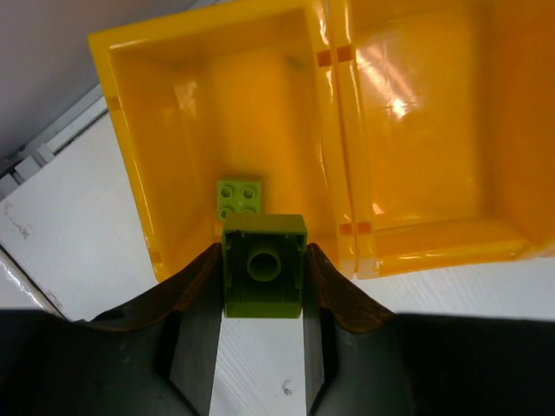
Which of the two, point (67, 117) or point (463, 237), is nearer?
point (463, 237)

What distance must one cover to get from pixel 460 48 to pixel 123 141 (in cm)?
21.8

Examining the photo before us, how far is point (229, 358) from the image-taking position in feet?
1.011

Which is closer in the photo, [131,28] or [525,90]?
[131,28]

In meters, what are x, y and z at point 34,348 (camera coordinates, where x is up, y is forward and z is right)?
(-0.015, 0.035, -0.025)

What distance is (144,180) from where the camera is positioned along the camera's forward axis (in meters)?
0.191

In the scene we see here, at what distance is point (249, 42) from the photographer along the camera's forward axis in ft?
0.691

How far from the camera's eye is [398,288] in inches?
10.88

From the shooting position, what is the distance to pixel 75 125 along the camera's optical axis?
269mm

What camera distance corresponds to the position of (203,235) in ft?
0.860

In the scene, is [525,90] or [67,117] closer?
[525,90]

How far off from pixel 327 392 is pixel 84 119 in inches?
10.92

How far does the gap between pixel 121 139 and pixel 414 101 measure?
0.189 metres

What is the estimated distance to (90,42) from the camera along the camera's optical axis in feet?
0.550

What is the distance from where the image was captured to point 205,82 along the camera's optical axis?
24.3cm

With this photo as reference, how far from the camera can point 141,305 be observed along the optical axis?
0.261ft

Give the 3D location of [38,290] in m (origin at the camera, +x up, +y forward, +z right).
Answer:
(-0.076, 0.306, -0.219)

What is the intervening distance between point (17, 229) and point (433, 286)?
1.168ft

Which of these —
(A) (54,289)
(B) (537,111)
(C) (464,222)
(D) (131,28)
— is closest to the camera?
(D) (131,28)

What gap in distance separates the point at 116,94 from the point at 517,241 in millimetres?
248

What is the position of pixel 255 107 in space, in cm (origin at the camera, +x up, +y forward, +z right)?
(7.2, 24.5, -1.6)

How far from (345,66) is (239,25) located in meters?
0.056

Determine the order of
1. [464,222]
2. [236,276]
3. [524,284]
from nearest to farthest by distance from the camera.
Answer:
[236,276] < [464,222] < [524,284]
